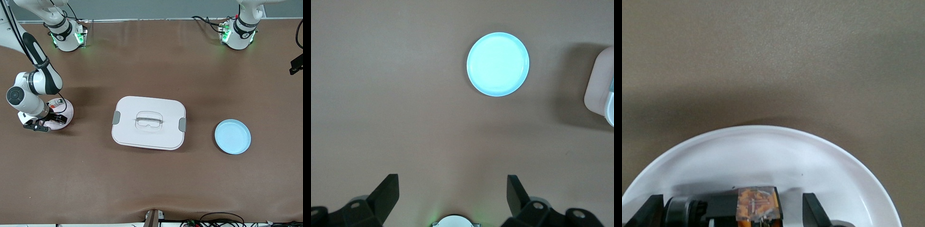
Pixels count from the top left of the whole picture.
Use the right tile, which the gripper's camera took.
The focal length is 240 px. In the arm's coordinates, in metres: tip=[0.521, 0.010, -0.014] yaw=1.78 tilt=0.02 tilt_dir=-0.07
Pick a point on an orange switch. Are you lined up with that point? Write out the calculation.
Orange switch: at (748, 218)
Going straight down, the gripper lands at: (733, 198)
Offset right in the image ≈ 0.010 m
Offset up in the image ≈ 0.010 m (measured parallel to the ground, though from here the point appears below the landing spot)
Image right, in the arm's axes = (cos(yaw), sin(yaw)) = (cos(1.78), sin(1.78)) = (-0.208, 0.978)
Image up, in the arm's axes = (-sin(yaw), cos(yaw)) = (-0.978, -0.208)
Move = offset right * image right + offset up * image up = 0.010 * (-0.208, 0.978) + 0.010 * (-0.978, -0.208) = (-0.012, 0.008) m
New position = tip + move = (0.521, 0.010) + (-0.012, 0.008) = (0.509, 0.018) m
Distance to move = sqrt((-0.012)^2 + 0.008^2) = 0.014 m
Lined up (within 0.02 m)? 0.014 < 0.02, so yes
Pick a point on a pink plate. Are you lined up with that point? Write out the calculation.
Pink plate: at (765, 151)
Going straight down, the gripper lands at: (733, 198)
Offset right in the image ≈ 0.021 m
Offset up in the image ≈ 0.038 m
Image right, in the arm's axes = (cos(yaw), sin(yaw)) = (cos(1.78), sin(1.78)) = (-0.208, 0.978)
Image up, in the arm's axes = (-sin(yaw), cos(yaw)) = (-0.978, -0.208)
Move = offset right * image right + offset up * image up = 0.021 * (-0.208, 0.978) + 0.038 * (-0.978, -0.208) = (-0.042, 0.013) m
New position = tip + move = (0.521, 0.010) + (-0.042, 0.013) = (0.479, 0.023) m
Distance to move = sqrt((-0.042)^2 + 0.013^2) = 0.044 m
Lined up (within 0.02 m)? 0.044 >= 0.02, so no
